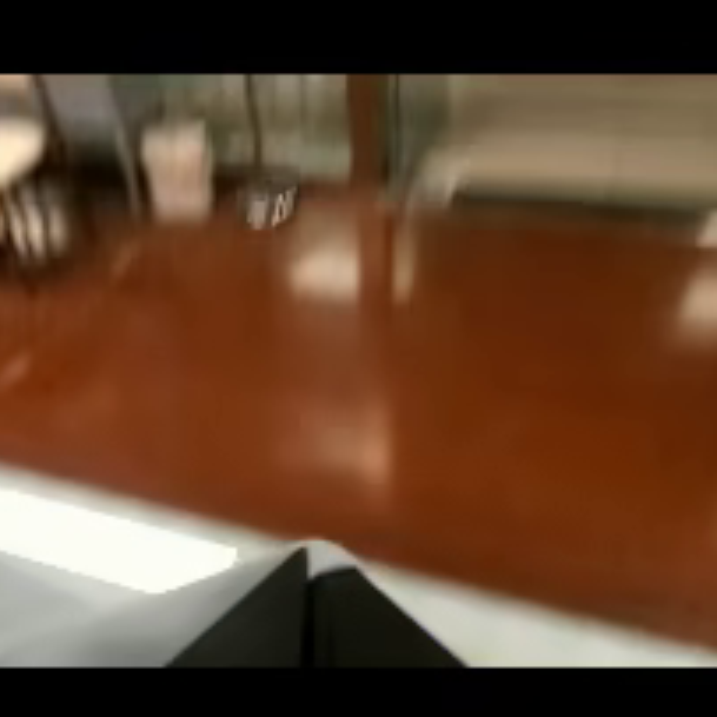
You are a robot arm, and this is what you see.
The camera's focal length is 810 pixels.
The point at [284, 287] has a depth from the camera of 135.0 centimetres.
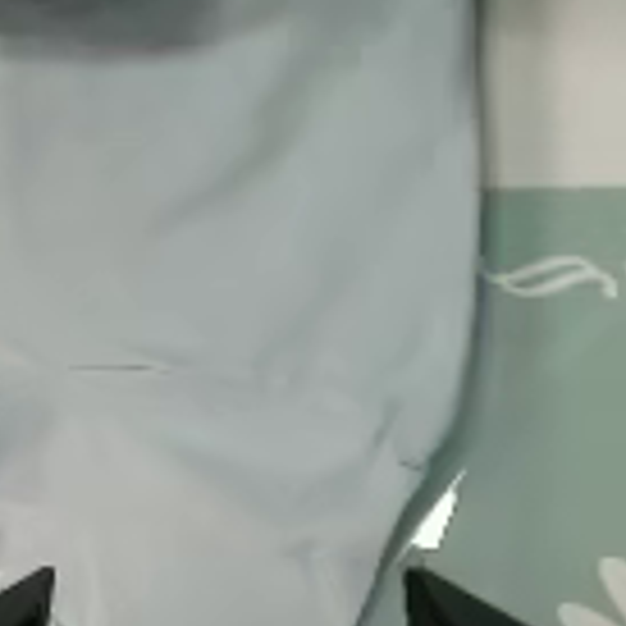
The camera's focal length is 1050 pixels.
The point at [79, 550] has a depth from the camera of 39.3 centimetres.
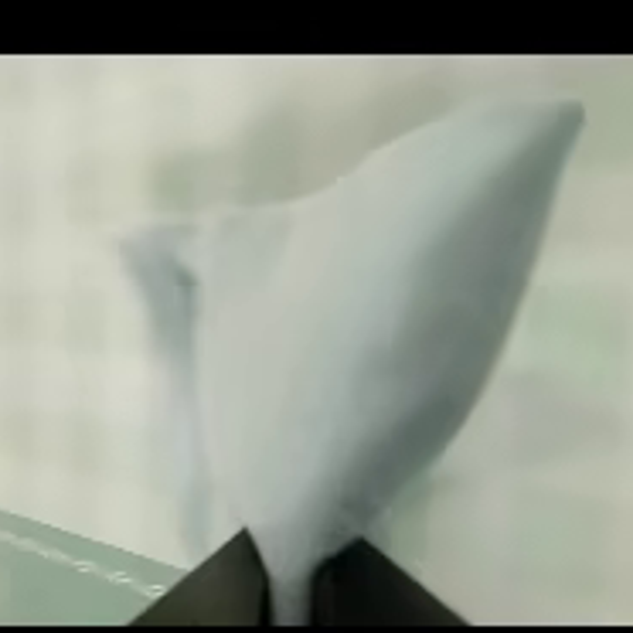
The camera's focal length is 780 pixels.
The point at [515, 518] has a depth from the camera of 29.4 centimetres.
